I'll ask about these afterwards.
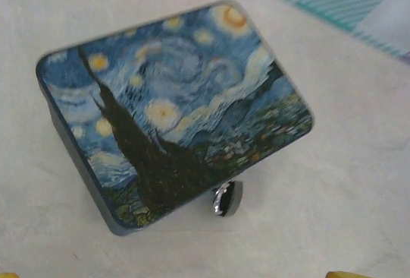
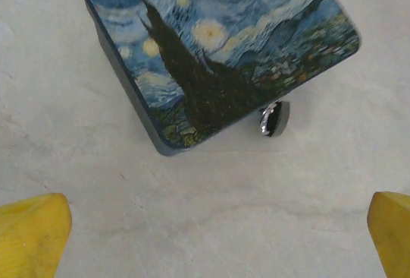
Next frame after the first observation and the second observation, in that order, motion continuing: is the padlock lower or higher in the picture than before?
higher

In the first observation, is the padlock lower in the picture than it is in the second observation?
yes

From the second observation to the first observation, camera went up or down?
up

